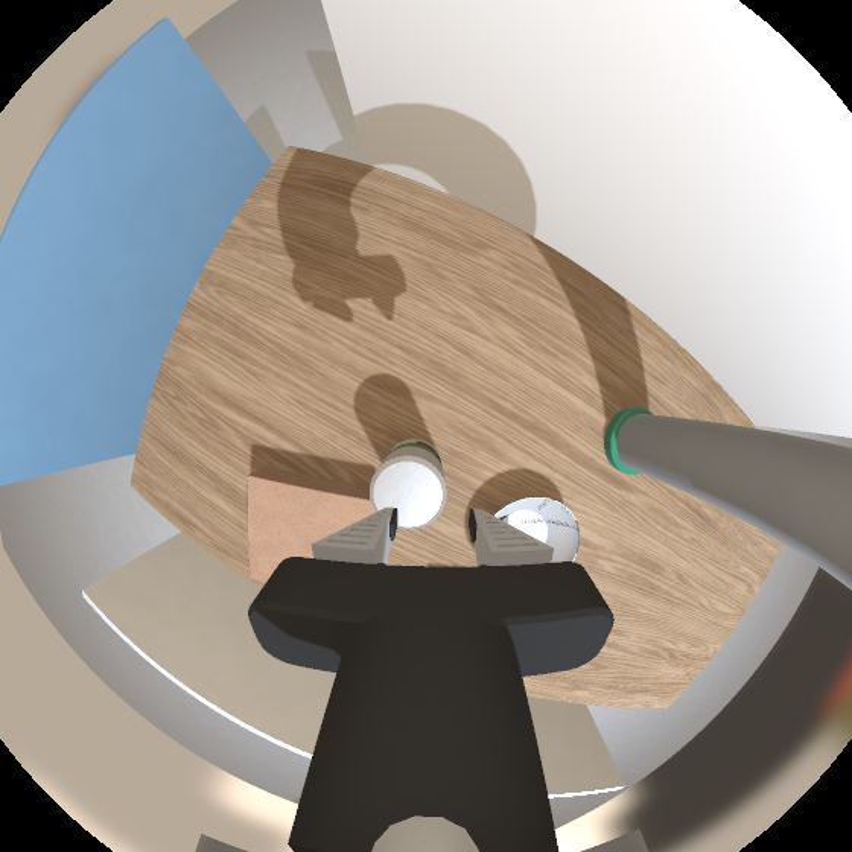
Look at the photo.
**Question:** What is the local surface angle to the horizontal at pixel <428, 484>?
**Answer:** 0 degrees.

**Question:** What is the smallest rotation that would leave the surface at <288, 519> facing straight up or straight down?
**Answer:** 0 degrees.

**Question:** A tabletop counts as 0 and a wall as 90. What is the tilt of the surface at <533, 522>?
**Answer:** 1 degree.

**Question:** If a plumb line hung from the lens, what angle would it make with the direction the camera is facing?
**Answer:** 5 degrees.

